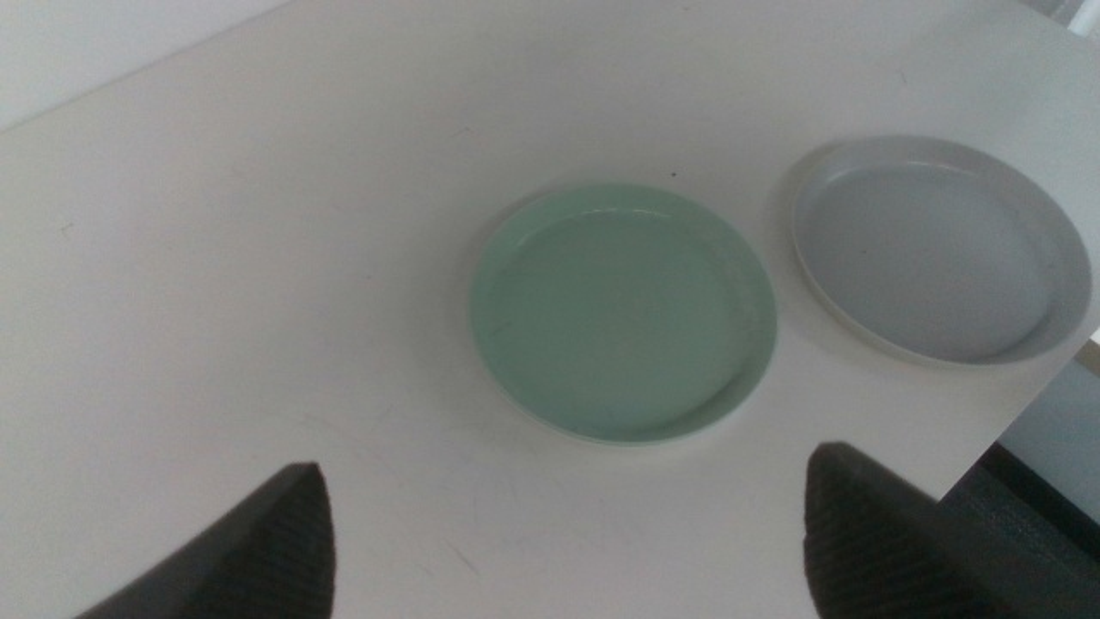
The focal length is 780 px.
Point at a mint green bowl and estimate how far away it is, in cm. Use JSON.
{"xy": [624, 301], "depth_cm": 47.1}
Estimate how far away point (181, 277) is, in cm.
48.6
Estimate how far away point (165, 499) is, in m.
0.405
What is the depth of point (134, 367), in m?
0.450
